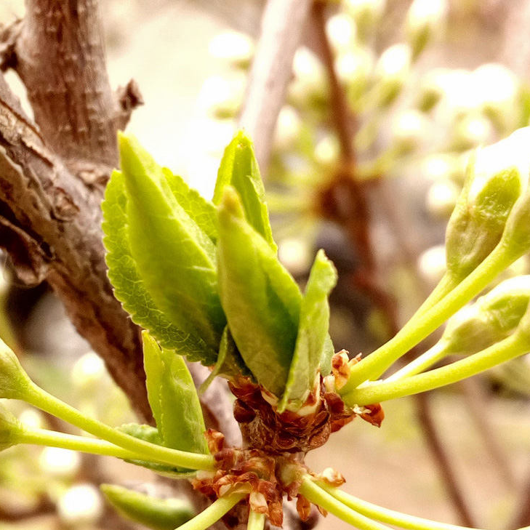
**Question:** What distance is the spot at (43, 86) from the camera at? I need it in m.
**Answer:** 0.062 metres

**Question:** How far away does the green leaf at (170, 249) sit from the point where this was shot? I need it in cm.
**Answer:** 4.3 centimetres

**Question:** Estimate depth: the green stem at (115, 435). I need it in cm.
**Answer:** 4.8 centimetres

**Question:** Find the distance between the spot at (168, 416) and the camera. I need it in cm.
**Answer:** 5.1 centimetres

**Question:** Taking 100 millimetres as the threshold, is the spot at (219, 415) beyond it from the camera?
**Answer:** No

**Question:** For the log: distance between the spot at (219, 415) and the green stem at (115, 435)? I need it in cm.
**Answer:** 1.3 centimetres

